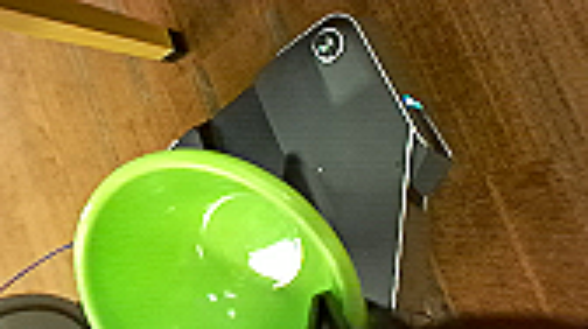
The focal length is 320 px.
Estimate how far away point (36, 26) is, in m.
0.782
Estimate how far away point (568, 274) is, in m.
0.652
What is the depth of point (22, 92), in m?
1.735
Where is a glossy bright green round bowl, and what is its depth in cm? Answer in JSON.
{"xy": [208, 250], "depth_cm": 17.0}
